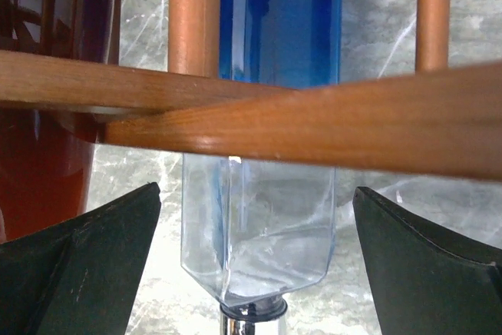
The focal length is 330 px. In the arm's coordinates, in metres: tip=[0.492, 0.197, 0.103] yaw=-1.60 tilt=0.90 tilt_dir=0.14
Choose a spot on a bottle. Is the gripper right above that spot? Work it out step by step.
Bottle: at (258, 203)
Spot straight below the gripper: (254, 190)
Gap right in the picture: about 0.004 m
Gap up in the picture: about -0.004 m
Picture right, in the arm's axes = (cos(yaw), sin(yaw)) = (cos(-1.60), sin(-1.60)) = (-0.029, -1.000)
Picture up, in the arm's axes = (-sin(yaw), cos(yaw)) = (1.000, -0.029)
Move = gap right * picture right + gap up * picture up = 0.004 * (-0.029, -1.000) + (-0.004) * (1.000, -0.029) = (-0.004, -0.004) m
Target = tip + move = (0.492, 0.197) + (-0.004, -0.004) = (0.488, 0.193) m
Distance to move = sqrt((-0.004)^2 + (-0.004)^2) = 0.006 m
Lined up (within 0.02 m)? 0.006 < 0.02, so yes
